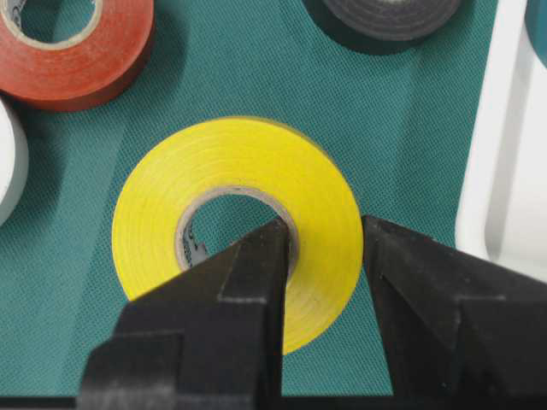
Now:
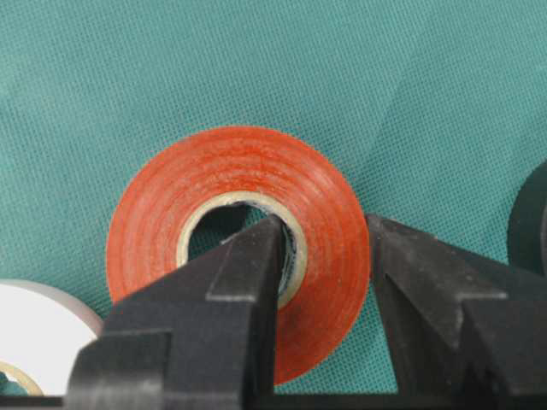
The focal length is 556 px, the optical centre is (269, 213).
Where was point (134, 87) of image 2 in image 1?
out of view
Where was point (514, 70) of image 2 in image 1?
out of view
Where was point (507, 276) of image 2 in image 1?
on the gripper
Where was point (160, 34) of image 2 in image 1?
out of view
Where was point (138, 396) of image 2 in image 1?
on the gripper
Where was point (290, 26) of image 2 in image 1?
out of view
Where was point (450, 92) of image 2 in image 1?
out of view
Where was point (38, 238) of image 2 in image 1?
out of view
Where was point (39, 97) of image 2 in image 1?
out of view
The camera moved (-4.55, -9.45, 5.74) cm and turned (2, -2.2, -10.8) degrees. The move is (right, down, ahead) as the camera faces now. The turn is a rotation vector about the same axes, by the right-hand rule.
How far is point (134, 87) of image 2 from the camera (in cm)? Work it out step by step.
In image 1: out of view, so can't triangulate
Estimated depth ≈ 17.1 cm
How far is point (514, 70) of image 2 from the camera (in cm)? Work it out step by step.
In image 1: out of view, so can't triangulate
Estimated depth ≈ 18.9 cm
